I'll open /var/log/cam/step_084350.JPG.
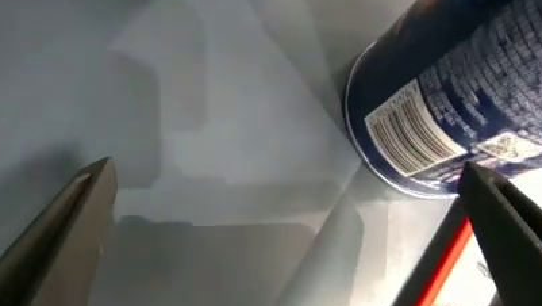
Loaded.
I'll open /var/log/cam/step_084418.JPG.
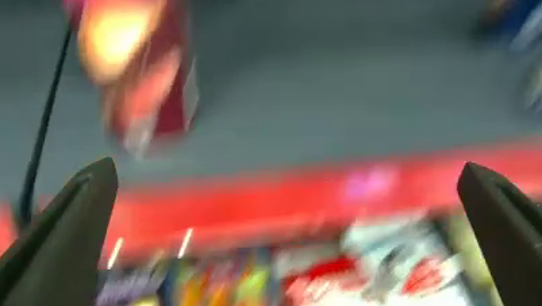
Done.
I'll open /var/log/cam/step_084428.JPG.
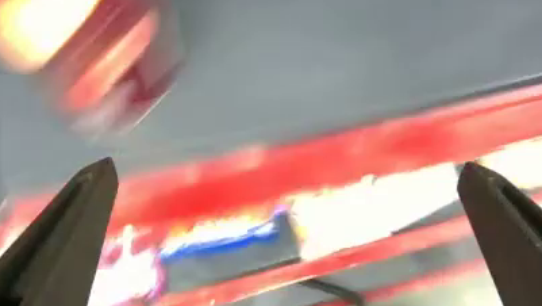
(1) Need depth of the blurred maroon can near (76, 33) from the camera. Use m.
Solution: 0.184
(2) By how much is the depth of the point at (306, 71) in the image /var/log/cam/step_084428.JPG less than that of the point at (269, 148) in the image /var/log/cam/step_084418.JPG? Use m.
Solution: 0.042
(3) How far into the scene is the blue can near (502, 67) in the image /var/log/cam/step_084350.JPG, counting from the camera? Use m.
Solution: 0.107
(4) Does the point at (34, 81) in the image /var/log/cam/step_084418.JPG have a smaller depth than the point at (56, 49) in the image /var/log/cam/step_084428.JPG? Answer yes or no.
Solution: no
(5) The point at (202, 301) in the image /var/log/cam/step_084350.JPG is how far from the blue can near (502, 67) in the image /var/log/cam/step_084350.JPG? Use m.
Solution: 0.107
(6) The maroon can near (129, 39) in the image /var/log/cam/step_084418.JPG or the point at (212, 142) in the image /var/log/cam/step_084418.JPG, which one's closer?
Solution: maroon can near (129, 39) in the image /var/log/cam/step_084418.JPG
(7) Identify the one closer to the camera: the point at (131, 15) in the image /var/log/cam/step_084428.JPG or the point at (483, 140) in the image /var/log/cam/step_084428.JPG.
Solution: point at (131, 15) in the image /var/log/cam/step_084428.JPG
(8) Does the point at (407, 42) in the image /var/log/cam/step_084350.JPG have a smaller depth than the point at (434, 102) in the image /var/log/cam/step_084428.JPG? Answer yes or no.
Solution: yes
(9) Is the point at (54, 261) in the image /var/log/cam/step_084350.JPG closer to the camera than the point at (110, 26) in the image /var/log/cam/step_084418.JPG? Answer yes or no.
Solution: yes
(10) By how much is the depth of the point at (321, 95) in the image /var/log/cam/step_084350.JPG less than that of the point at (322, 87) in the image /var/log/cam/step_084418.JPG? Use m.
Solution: 0.209
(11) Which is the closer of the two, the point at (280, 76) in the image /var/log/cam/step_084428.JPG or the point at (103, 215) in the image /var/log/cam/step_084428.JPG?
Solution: point at (103, 215) in the image /var/log/cam/step_084428.JPG
